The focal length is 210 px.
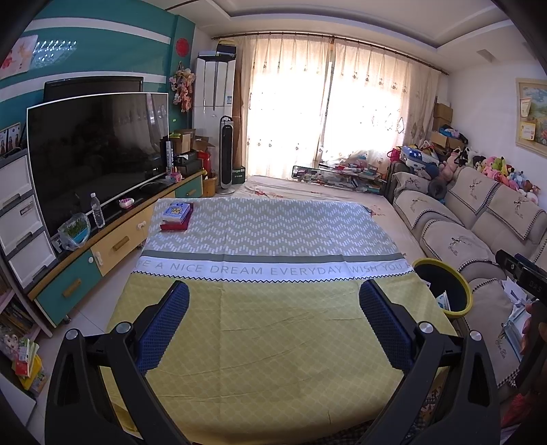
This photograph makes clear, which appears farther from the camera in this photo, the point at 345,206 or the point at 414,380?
the point at 345,206

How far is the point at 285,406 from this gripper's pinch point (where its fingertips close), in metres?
0.177

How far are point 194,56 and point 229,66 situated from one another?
0.503 meters

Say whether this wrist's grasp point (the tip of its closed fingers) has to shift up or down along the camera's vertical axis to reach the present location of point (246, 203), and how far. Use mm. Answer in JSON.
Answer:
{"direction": "up", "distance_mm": 96}

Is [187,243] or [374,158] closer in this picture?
[187,243]

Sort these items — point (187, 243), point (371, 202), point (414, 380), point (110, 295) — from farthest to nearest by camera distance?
1. point (371, 202)
2. point (110, 295)
3. point (187, 243)
4. point (414, 380)

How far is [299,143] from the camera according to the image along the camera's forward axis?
9.222ft

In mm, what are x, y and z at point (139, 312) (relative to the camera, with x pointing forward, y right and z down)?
(264, -208, 136)

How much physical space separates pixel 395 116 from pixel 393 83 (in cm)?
50.5

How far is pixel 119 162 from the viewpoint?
1.349 meters

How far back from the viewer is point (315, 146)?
2.787 metres

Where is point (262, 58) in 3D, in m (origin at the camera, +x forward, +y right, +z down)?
(2.278, -0.135, -2.355)

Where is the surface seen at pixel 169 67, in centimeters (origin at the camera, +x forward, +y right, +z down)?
(169.6, -117.4, -181.0)

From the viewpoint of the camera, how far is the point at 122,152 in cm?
134.7

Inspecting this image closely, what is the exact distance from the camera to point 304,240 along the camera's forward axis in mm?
485

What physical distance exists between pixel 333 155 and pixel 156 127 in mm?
2297

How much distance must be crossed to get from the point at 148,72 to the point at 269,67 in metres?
1.636

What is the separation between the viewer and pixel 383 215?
1.945 meters

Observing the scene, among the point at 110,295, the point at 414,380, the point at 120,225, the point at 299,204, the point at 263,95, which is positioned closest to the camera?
the point at 414,380

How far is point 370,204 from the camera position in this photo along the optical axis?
2196 mm

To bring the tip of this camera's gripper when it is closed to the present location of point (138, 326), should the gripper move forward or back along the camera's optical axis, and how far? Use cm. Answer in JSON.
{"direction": "back", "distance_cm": 6.6}

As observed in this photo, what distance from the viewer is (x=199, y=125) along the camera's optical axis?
2327mm

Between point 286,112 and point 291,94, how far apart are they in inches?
11.05

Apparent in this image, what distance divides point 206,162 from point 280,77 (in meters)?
1.575

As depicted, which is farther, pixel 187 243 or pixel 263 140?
pixel 263 140

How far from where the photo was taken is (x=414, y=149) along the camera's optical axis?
2034mm

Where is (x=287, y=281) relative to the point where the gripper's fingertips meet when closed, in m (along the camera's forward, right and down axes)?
(0.235, 0.028, 0.064)
